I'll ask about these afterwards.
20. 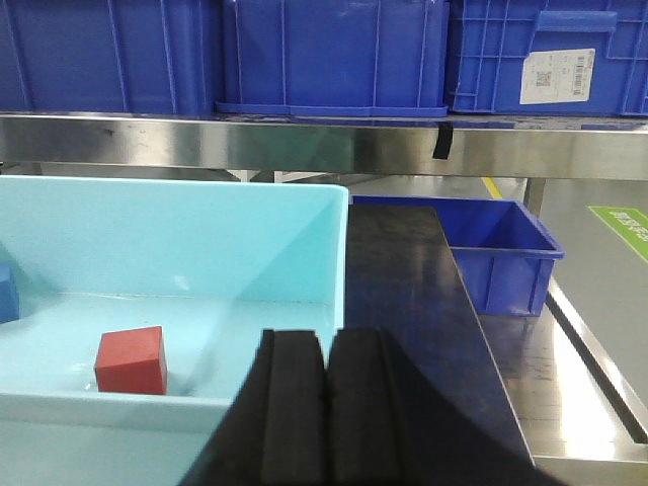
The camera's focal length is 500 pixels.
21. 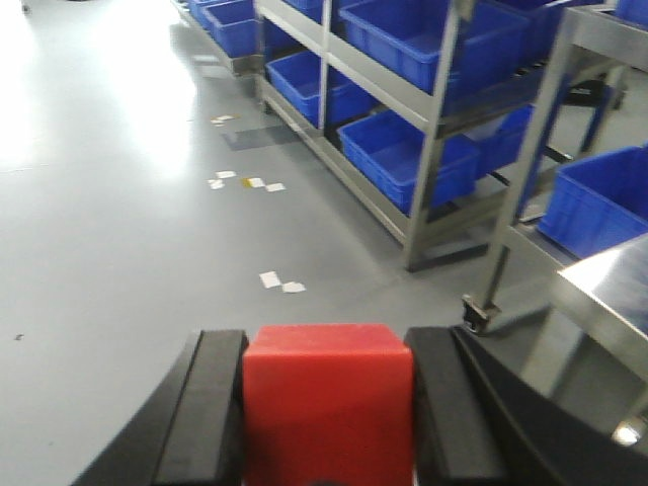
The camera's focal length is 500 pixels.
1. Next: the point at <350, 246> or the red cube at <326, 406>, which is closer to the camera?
The red cube at <326, 406>.
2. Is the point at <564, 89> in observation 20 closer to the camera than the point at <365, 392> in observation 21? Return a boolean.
False
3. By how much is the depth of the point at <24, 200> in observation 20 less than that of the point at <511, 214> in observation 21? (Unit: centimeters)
80.4cm.
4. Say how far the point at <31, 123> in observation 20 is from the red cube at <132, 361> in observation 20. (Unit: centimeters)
45.9cm.
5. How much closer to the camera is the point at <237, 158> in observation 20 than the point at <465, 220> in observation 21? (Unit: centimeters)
100.3cm.
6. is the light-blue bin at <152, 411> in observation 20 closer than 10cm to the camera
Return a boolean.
False
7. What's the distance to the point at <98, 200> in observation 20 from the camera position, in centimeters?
38.3cm.
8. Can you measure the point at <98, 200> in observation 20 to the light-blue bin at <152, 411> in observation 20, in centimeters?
24.9cm.
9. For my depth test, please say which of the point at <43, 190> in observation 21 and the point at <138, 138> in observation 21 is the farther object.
The point at <138, 138> in observation 21.
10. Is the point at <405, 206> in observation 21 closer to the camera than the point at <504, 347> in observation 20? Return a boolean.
False
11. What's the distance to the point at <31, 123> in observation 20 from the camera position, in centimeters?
60.9cm.
